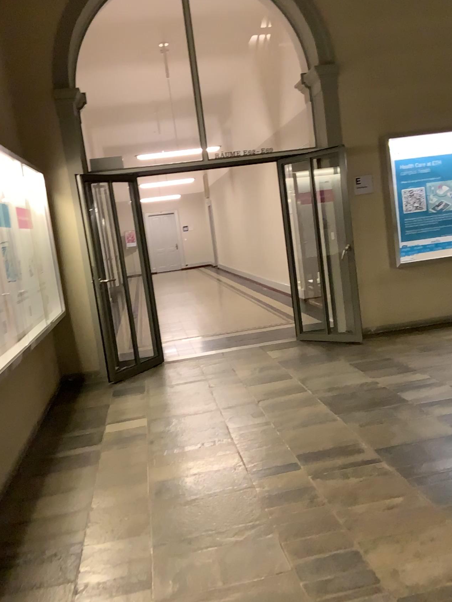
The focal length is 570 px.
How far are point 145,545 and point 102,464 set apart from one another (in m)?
1.10

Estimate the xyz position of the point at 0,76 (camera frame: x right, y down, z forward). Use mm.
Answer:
(-1850, -1848, 4676)

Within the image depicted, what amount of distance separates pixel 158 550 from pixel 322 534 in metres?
0.75

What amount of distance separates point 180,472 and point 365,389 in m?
1.79

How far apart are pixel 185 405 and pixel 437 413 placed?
1.96 metres

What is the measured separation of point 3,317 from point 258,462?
190 centimetres

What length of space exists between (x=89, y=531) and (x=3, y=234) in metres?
2.12

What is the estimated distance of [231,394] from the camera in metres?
4.80

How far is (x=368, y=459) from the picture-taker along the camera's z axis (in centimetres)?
327

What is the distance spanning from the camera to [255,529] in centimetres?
270

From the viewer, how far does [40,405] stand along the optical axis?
473cm

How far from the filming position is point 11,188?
4.25m

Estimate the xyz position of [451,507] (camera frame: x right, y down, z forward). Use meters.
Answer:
(1.05, 0.97, 2.66)

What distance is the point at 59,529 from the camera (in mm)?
2944

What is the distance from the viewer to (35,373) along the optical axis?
4.51 meters

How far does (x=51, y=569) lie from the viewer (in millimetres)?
2593

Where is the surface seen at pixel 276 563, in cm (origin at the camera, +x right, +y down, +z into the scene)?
(22, 111, 241)

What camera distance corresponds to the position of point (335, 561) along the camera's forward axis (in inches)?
93.4
